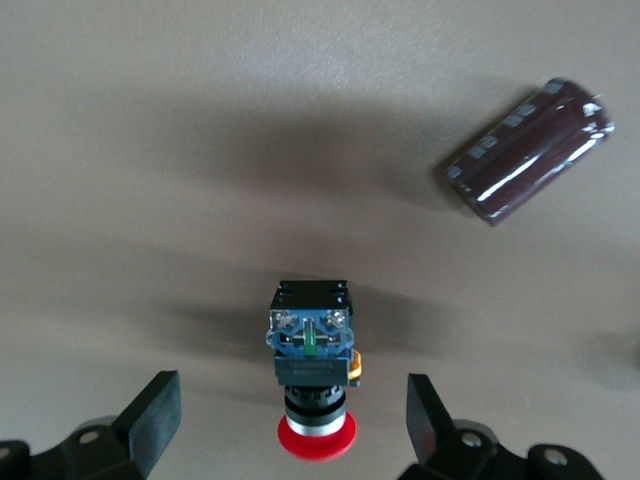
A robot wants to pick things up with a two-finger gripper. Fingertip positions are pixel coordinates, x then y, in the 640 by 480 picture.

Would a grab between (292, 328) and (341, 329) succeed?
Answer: No

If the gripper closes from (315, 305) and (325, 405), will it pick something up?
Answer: No

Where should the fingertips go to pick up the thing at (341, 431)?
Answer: [[261, 358], [381, 357]]

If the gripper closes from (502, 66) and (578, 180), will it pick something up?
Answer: Yes

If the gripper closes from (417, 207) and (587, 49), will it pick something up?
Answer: Yes

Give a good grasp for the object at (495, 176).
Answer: [[472, 102], [547, 195]]

